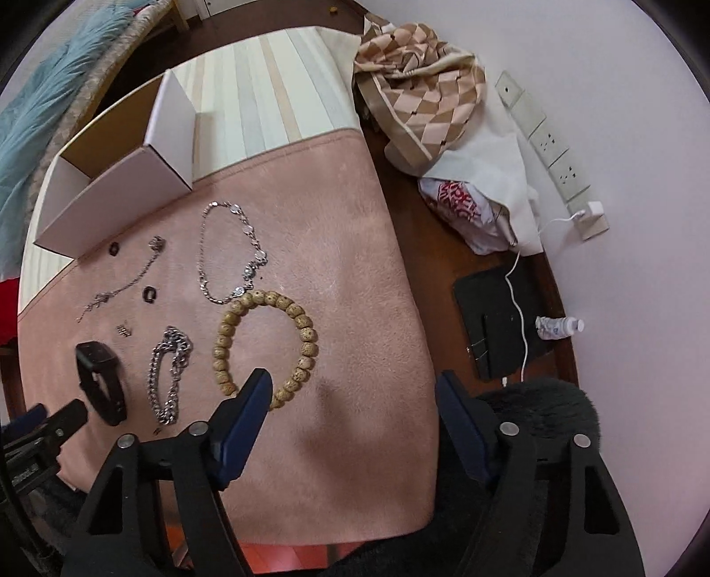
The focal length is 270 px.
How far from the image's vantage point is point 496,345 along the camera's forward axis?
58.1 centimetres

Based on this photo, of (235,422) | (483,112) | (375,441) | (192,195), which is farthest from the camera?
(483,112)

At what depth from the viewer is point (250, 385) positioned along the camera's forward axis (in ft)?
0.318

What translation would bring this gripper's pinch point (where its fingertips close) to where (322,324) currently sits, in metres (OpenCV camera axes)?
(-0.021, -0.022, 0.045)

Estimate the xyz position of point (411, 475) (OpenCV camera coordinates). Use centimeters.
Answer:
(4.0, 11.9, 15.7)

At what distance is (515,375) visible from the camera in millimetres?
578

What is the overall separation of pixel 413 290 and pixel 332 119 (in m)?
0.468

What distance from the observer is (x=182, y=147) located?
0.174 m

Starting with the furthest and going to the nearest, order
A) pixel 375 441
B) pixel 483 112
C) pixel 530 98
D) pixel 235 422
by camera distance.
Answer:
pixel 483 112, pixel 530 98, pixel 375 441, pixel 235 422

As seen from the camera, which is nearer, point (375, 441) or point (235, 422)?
point (235, 422)

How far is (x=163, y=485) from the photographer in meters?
0.150

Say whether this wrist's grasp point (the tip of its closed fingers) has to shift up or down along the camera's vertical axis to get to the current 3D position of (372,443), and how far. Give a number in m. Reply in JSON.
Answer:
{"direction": "down", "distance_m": 0.056}

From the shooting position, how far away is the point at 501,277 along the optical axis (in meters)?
0.607

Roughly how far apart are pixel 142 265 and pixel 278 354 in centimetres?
14.6

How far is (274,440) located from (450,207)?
515 mm

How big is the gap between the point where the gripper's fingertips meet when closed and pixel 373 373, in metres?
0.043

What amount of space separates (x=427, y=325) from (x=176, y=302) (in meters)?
0.532

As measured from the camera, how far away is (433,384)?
0.569 feet

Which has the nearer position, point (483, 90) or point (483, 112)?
point (483, 90)

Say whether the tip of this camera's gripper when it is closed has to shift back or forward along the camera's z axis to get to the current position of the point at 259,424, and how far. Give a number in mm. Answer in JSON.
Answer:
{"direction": "back", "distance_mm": 36}

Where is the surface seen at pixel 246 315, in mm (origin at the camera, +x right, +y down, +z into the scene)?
(-71, 9, 175)

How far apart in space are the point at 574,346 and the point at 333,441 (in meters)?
0.675

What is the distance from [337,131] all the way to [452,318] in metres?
0.513

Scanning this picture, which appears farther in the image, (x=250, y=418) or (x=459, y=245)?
(x=459, y=245)

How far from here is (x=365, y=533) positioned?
149 millimetres

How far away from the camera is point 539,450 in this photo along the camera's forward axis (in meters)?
0.062

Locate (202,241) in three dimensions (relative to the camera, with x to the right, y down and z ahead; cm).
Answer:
(-11.5, -4.6, 18.3)
